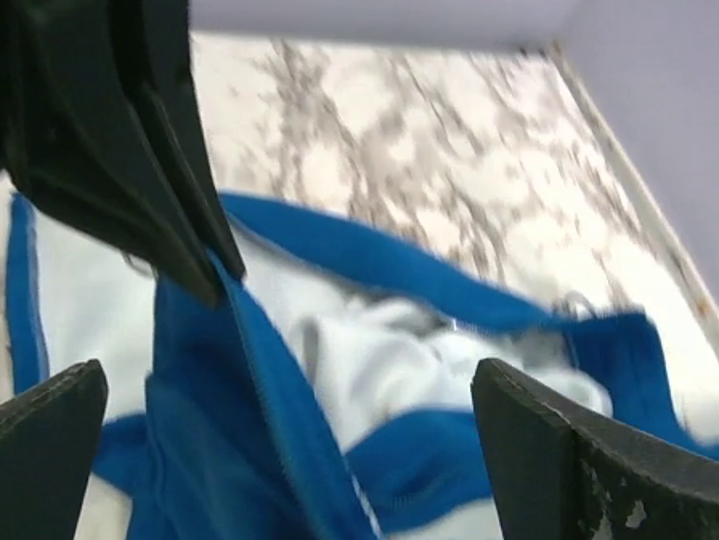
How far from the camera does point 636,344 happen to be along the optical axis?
0.516 meters

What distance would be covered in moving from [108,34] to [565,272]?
54.7 cm

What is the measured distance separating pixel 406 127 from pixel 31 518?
624 mm

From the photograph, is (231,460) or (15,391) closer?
(231,460)

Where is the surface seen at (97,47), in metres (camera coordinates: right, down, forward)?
(-0.069, -0.059, 0.163)

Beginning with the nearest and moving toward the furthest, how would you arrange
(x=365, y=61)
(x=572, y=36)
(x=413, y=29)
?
1. (x=365, y=61)
2. (x=413, y=29)
3. (x=572, y=36)

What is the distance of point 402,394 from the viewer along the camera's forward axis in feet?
1.339

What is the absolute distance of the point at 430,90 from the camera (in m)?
0.735

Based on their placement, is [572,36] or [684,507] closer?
[684,507]

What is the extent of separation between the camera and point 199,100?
625 mm

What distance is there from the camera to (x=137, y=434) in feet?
1.268

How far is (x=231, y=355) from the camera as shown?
0.840 feet

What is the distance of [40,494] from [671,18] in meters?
0.797

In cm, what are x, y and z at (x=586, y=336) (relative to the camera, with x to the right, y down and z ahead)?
(17.8, 5.3, 50.7)

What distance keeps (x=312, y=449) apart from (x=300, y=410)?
0.52 inches

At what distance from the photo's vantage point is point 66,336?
17.12 inches

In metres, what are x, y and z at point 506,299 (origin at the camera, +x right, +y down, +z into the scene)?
(0.116, 0.024, 0.510)

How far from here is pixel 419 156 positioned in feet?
2.195

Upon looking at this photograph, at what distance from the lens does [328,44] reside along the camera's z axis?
0.731 m

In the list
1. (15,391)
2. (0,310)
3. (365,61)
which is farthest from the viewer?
(365,61)

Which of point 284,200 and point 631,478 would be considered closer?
point 631,478

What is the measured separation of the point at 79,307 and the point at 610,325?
0.399 metres

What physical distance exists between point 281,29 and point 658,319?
1.714 ft
